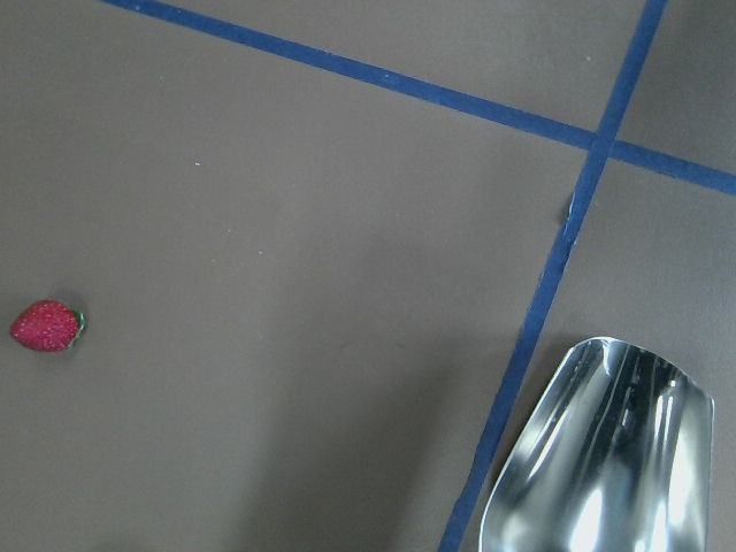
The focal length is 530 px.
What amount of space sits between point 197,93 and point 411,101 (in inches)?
5.08

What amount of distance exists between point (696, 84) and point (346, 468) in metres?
0.28

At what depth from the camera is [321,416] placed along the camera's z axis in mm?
301

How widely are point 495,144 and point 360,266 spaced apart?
0.326ft

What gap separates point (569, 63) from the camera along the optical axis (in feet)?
0.93

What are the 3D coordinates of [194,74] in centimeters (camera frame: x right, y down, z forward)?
(-10.5, -12.0, 32.0)

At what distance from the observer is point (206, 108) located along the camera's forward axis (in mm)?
318

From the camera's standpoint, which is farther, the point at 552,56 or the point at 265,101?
the point at 265,101

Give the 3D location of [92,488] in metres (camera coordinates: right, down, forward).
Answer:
(-0.168, 0.130, 0.322)

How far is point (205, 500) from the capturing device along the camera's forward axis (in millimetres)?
311

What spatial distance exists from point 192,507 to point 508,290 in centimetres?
22.1

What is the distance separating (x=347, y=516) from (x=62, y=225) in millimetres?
247

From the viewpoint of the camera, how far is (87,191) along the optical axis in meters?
0.33

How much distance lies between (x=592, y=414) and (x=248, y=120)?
247 mm

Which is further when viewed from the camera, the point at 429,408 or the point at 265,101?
the point at 265,101

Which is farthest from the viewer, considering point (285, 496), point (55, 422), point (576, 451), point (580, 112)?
point (55, 422)

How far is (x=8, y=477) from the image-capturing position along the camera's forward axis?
13.07 inches

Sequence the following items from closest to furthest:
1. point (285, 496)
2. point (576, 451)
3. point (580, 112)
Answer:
point (576, 451)
point (580, 112)
point (285, 496)

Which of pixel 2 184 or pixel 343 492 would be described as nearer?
pixel 343 492

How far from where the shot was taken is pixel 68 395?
327 millimetres

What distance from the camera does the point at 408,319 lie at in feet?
0.97

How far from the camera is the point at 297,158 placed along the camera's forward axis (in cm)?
30.8

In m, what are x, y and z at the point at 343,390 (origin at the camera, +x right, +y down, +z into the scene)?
(-0.015, 0.065, 0.299)
